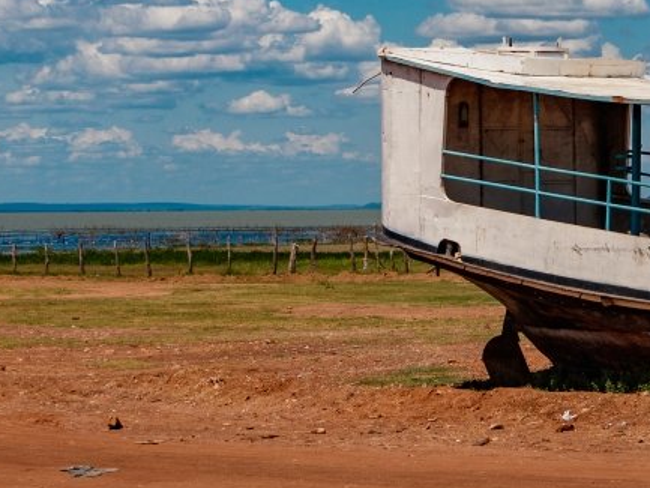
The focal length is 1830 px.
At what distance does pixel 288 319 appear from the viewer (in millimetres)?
35797

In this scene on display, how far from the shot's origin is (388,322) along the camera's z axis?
34.1m

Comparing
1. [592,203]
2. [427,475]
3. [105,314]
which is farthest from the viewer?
[105,314]

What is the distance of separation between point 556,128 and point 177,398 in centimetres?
560

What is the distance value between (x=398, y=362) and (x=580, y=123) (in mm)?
6165

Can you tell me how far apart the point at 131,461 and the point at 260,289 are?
30857 mm

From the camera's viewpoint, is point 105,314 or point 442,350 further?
point 105,314

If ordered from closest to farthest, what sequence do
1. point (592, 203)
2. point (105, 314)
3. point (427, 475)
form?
point (427, 475) < point (592, 203) < point (105, 314)

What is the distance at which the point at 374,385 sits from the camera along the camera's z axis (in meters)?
22.6

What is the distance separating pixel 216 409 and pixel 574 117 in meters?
5.25

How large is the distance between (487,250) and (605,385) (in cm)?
195

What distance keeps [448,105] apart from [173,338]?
41.5ft

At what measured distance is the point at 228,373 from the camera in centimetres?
2354

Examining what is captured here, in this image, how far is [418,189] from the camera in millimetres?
20077

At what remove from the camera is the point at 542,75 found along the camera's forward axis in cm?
2012

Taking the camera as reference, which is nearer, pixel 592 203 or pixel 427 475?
pixel 427 475

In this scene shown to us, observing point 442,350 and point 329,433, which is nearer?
point 329,433

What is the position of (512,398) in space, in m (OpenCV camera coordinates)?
(1.98, 1.64, 19.34)

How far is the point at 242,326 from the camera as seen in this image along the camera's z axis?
34139 mm

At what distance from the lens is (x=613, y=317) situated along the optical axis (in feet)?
62.0

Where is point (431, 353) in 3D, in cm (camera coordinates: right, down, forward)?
(155, 160, 2679)

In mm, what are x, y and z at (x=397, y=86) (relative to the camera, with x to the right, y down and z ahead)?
(797, -1751, 20369)

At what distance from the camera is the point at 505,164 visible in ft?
65.7
